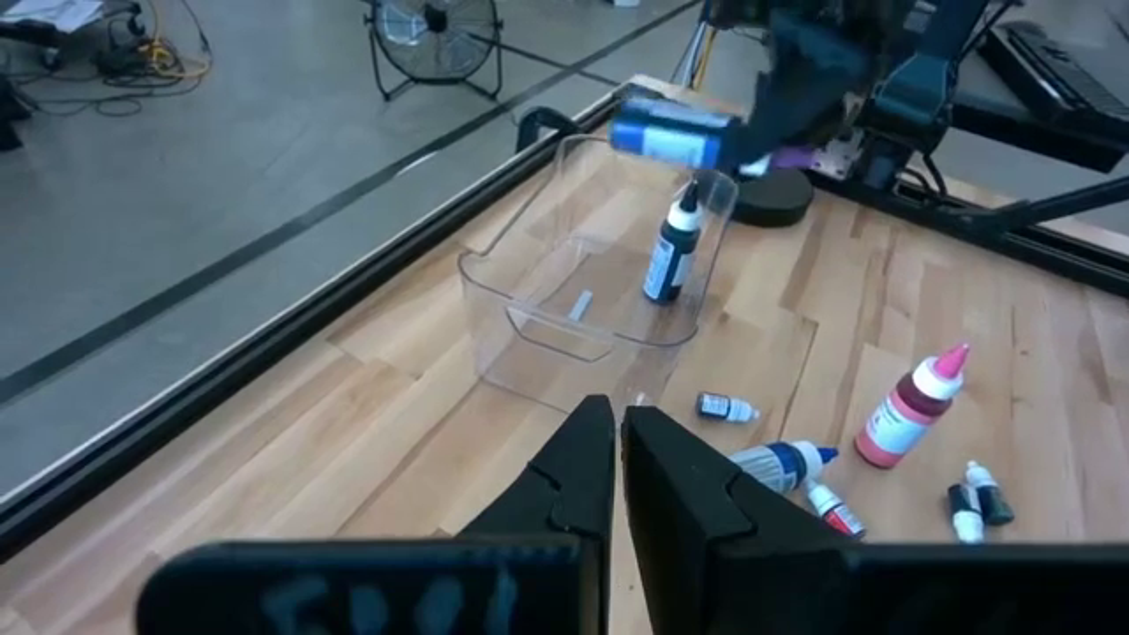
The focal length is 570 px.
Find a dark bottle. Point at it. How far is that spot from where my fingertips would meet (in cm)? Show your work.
Where the fingertips would meet: pixel (623, 424), depth ~ 11.0 cm
Dark bottle: pixel (672, 256), depth ~ 50.6 cm
Forward = object depth - fingertip depth = 50.6 - 11.0 = 39.6 cm
Right of the fingertips ~ 8.1 cm
Down from the fingertips ~ -7.9 cm
Distance = sqrt(forward**2 + right**2 + down**2) = sqrt(39.6**2 + 8.1**2 + (-7.9)**2) = 41.2 cm
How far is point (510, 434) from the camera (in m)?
0.42
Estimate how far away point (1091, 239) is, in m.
0.69
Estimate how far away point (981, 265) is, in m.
0.65
